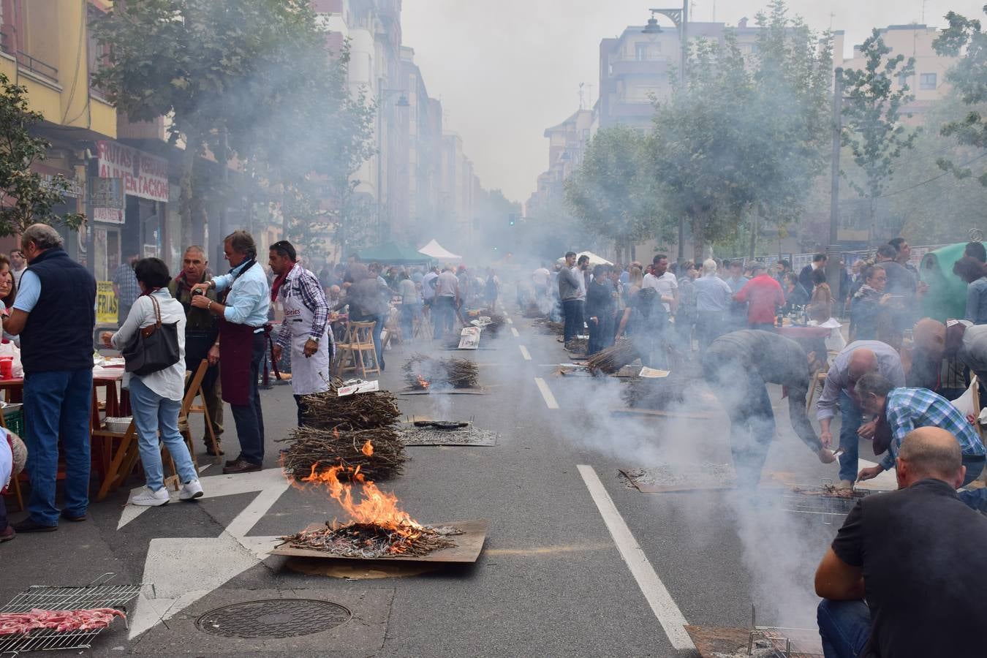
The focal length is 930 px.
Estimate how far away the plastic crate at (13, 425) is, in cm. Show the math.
Edges: (21, 406), (24, 441)
Physical size ≈ 26.4 cm
Size in pixels = √((24 - 21)² + (441 - 406)²) = 35 px
Depth = focal length · physical size / size in pixels = 930 · 26.4 / 35 = 701.5 cm
